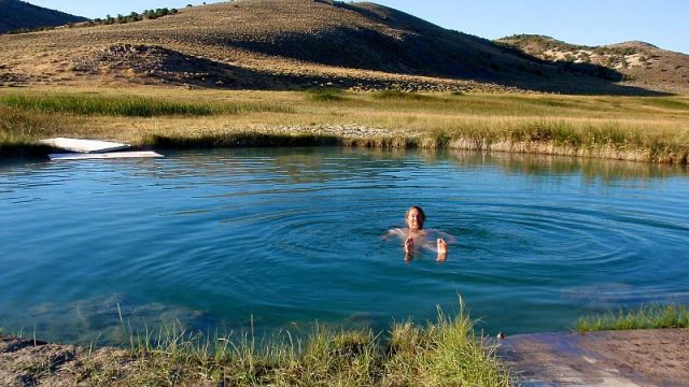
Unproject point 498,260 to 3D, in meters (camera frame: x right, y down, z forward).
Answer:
(2.20, 0.96, 9.91)

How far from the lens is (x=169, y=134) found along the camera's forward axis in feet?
81.7

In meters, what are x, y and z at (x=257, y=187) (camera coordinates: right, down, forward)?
(-1.98, -0.14, 15.88)

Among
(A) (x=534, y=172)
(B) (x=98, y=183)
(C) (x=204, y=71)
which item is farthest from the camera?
(C) (x=204, y=71)

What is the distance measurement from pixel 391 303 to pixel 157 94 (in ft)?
126

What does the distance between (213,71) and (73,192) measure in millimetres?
51105

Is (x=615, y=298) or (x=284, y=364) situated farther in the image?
(x=615, y=298)

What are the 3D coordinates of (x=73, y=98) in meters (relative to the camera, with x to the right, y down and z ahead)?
(-12.89, -4.54, 33.06)

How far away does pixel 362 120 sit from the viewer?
3212 centimetres

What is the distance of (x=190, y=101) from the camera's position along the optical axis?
37.8 metres

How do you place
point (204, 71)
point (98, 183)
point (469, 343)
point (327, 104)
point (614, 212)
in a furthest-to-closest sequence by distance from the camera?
point (204, 71) > point (327, 104) > point (98, 183) > point (614, 212) > point (469, 343)

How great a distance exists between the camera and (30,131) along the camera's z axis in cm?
2350

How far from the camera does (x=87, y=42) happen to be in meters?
74.6

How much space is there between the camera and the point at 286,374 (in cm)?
539

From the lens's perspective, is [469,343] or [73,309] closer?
[469,343]

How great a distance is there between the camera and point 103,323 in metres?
7.12

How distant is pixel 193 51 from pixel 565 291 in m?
73.2

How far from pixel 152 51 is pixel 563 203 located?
56536mm

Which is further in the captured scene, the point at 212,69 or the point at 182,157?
the point at 212,69

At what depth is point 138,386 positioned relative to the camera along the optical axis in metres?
5.17

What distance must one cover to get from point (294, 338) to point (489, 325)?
2006 millimetres

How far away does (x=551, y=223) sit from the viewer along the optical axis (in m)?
12.5

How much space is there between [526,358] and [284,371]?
1.98 m
